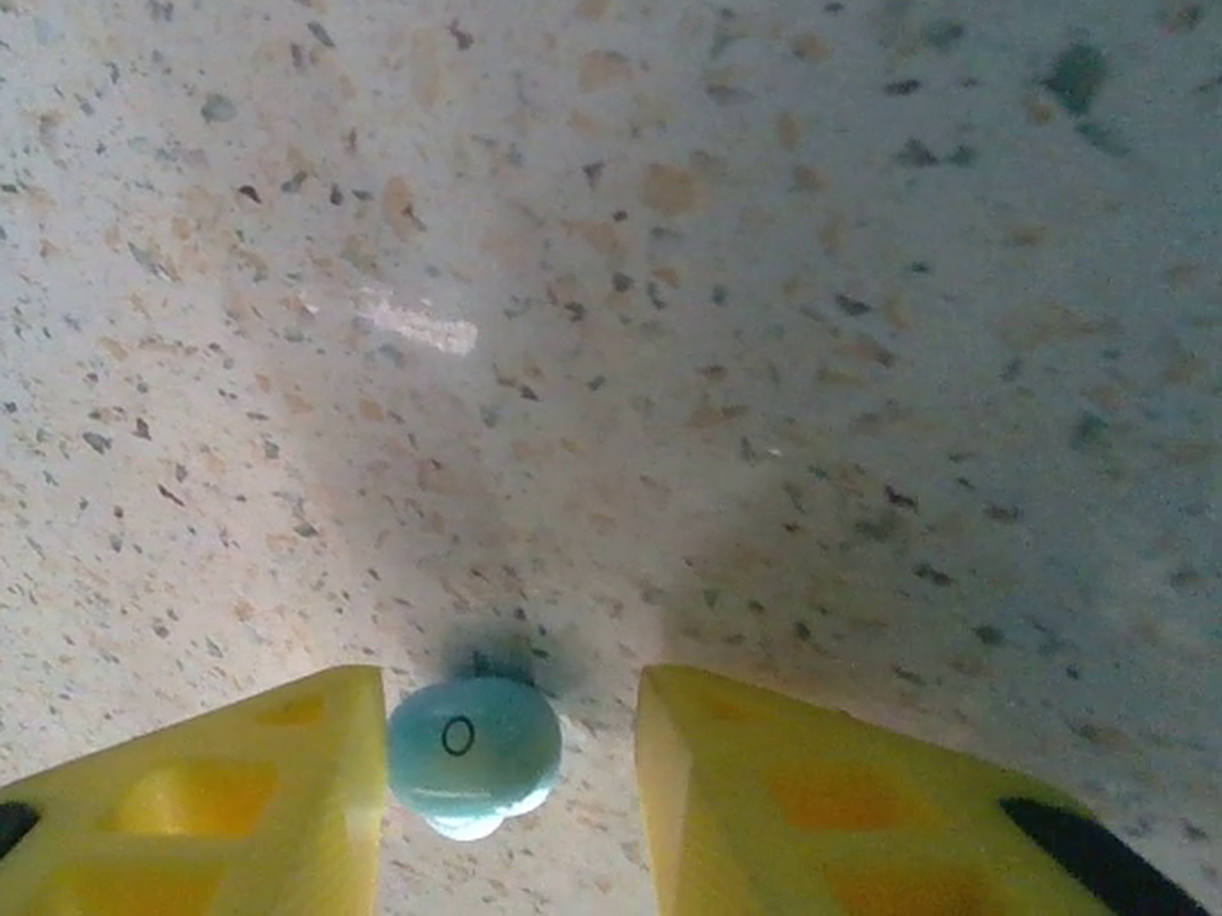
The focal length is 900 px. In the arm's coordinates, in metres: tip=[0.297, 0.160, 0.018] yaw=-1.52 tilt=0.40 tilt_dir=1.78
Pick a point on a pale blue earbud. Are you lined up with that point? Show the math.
Pale blue earbud: pixel (476, 743)
Where the gripper would land: (541, 645)
Gap right in the image ~ -0.004 m
Gap up in the image ~ -0.007 m
Image right, in the arm's axes = (cos(yaw), sin(yaw)) = (cos(-1.52), sin(-1.52)) = (0.051, -0.999)
Image up, in the arm's axes = (-sin(yaw), cos(yaw)) = (0.999, 0.051)
Move = gap right * image right + gap up * image up = -0.004 * (0.051, -0.999) + (-0.007) * (0.999, 0.051) = (-0.007, 0.004) m
Target = tip + move = (0.297, 0.160) + (-0.007, 0.004) = (0.290, 0.164) m
Distance to move = sqrt((-0.007)**2 + 0.004**2) = 0.008 m
Lined up (within 0.02 m)? 0.008 < 0.02, so yes
